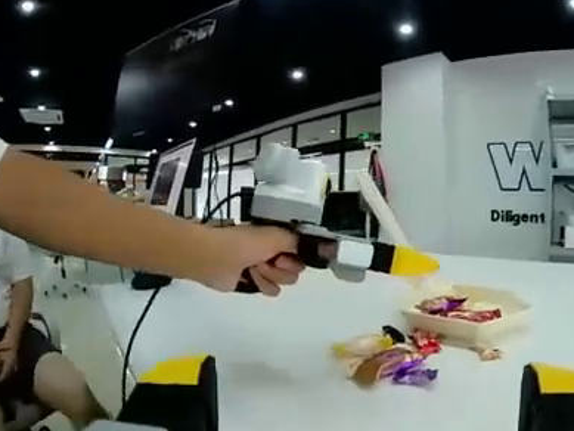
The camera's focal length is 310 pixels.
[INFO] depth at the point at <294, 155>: 0.29 m.
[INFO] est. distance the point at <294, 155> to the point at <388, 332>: 0.25 m.
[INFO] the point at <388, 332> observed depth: 0.36 m.
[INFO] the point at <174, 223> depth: 0.26 m.
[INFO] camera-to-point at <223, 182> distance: 5.96 m.
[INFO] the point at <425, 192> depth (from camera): 2.53 m.
